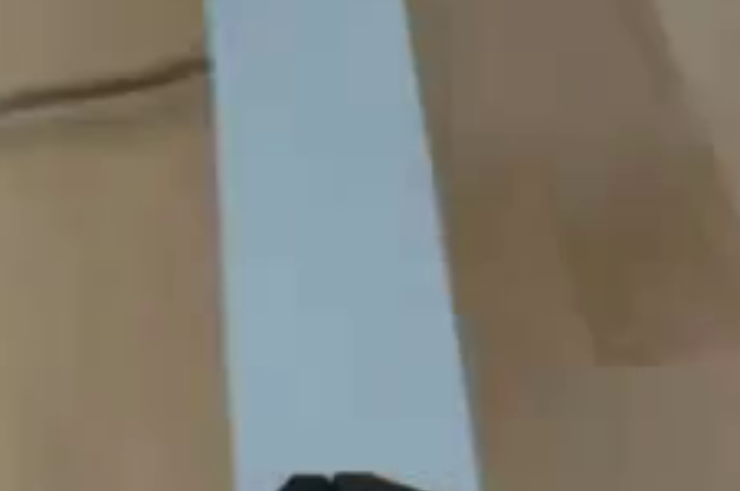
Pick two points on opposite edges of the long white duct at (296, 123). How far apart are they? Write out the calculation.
Actual size ≈ 4.8 cm
Edge pixels: (219, 129), (421, 115)
Apparent size = √((421 - 219)² + (129 - 115)²) = 202 px
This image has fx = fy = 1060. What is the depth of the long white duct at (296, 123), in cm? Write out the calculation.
Depth = focal length × actual size / apparent size = 1060 × 4.8 / 202 = 25.2 cm
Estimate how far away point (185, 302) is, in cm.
30.3
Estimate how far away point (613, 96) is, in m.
0.29
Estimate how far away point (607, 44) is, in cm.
29.6
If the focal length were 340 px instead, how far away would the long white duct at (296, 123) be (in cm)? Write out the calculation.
Depth = focal length × actual size / apparent size = 340 × 4.8 / 202 = 8.1 cm
